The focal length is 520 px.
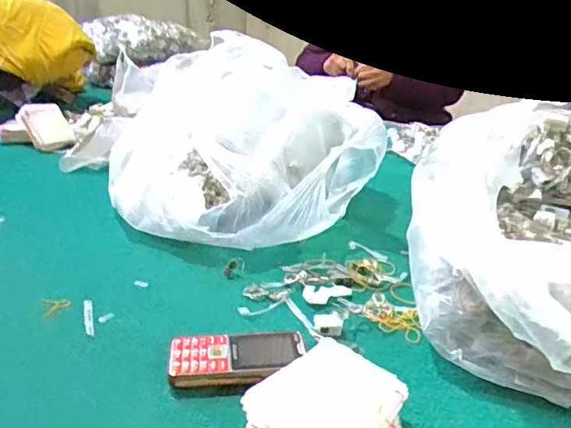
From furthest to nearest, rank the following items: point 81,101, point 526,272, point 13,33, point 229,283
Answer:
1. point 81,101
2. point 13,33
3. point 229,283
4. point 526,272

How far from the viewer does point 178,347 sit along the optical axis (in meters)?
0.476

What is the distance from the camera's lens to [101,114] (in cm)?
132.9

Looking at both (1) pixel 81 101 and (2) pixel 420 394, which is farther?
(1) pixel 81 101

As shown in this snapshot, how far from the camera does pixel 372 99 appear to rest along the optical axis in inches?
57.48

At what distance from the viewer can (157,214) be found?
0.691 meters

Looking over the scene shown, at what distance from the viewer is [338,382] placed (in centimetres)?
41.6

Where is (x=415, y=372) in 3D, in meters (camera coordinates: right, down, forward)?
(0.119, 0.146, 0.488)

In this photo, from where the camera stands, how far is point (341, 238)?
0.731 meters

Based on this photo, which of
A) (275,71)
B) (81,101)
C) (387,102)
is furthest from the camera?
(387,102)

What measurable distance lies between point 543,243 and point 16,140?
1.063m

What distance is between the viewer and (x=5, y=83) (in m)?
1.274

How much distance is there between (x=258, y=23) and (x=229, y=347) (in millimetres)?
2397

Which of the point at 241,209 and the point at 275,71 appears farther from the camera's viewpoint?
the point at 275,71

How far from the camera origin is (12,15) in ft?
3.890

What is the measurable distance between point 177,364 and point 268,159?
1.140 feet

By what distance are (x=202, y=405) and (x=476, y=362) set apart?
0.241 metres

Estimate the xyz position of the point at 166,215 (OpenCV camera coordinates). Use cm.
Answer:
(-15.7, 0.3, 68.4)

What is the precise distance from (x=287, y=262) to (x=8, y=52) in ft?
3.085

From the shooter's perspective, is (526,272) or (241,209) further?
(241,209)

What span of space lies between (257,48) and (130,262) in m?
0.401

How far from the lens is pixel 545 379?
446 millimetres

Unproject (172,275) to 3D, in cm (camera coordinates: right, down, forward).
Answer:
(-13.9, 7.5, 63.4)
